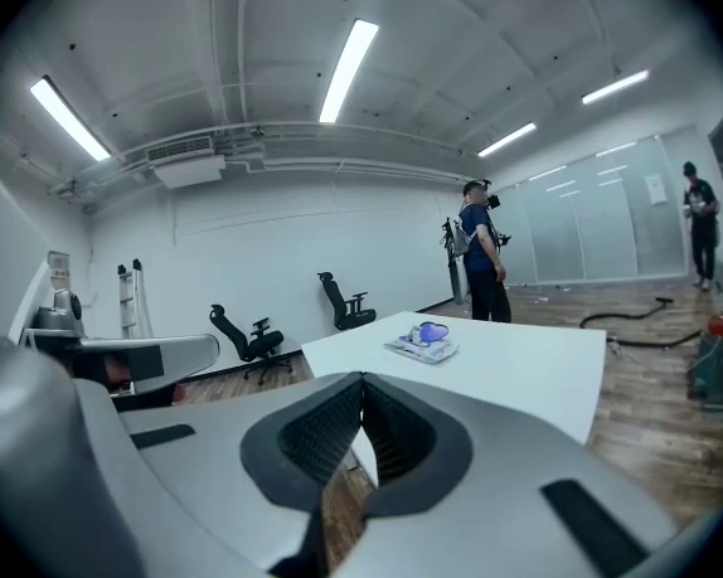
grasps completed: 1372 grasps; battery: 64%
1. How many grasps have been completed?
1372 grasps have been completed.
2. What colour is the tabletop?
White
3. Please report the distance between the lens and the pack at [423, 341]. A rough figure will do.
About 52 centimeters
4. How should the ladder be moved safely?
Fold it fully and carry it with a firm grip, keeping both ends clear of people and walls.
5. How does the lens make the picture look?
Wide and curved, with dark corners
